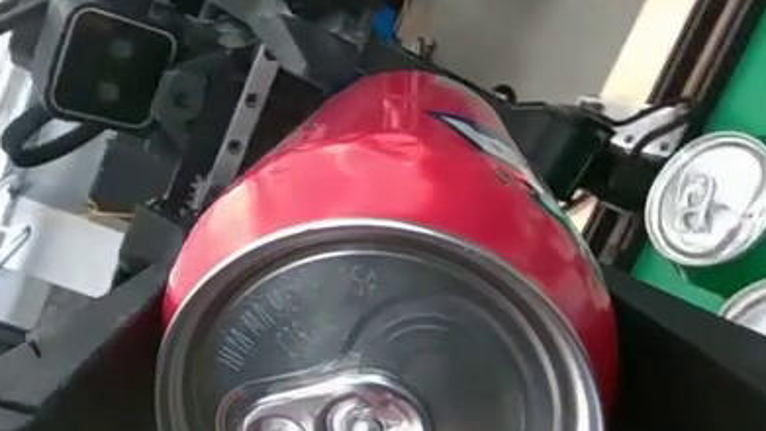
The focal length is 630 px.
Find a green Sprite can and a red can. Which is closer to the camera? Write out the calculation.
Green Sprite can: at (759, 214), depth ≈ 21.2 cm
Red can: at (388, 383), depth ≈ 8.0 cm
Compare the depths: 8.0 < 21.2
Closer to the camera: red can
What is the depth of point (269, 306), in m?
0.081
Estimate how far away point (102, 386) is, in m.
0.072
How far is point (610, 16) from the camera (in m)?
2.319
